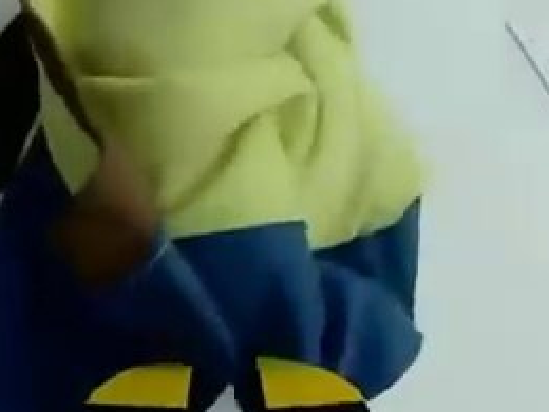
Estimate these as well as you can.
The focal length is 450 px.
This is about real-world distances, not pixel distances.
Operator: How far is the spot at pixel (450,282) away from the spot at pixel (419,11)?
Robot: The actual distance between the spot at pixel (450,282) and the spot at pixel (419,11) is close to 0.240 m.
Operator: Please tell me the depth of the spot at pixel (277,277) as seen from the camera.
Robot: The estimated depth of the spot at pixel (277,277) from the camera is 0.114 m.
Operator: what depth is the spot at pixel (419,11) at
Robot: Looking through the camera, the spot at pixel (419,11) is about 0.335 m away.
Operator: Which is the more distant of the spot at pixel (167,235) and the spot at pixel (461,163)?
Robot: Given the spot at pixel (167,235) and the spot at pixel (461,163), the farther one from the lens is the spot at pixel (461,163).
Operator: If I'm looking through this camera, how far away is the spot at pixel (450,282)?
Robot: The z-distance from the camera to the spot at pixel (450,282) is 0.202 m.
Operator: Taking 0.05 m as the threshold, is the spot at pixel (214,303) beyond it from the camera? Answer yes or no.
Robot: Yes.
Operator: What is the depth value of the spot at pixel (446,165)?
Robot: The z-distance from the camera to the spot at pixel (446,165) is 0.243 m.
